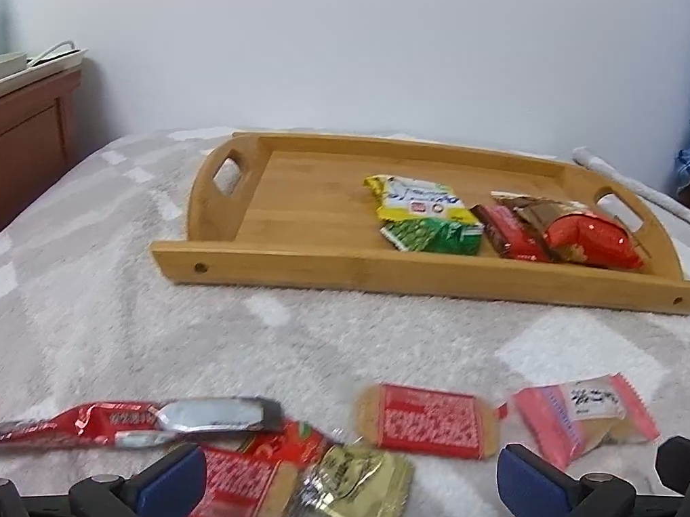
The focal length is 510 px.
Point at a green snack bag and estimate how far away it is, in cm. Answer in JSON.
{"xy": [437, 236], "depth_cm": 30.6}
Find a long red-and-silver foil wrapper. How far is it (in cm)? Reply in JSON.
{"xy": [135, 425], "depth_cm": 19.7}
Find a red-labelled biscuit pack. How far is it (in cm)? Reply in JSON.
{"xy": [240, 497], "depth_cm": 18.0}
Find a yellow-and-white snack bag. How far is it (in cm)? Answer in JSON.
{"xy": [417, 198], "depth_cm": 36.9}
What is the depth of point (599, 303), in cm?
30.7
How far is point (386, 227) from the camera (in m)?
0.34
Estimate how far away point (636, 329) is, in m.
0.30
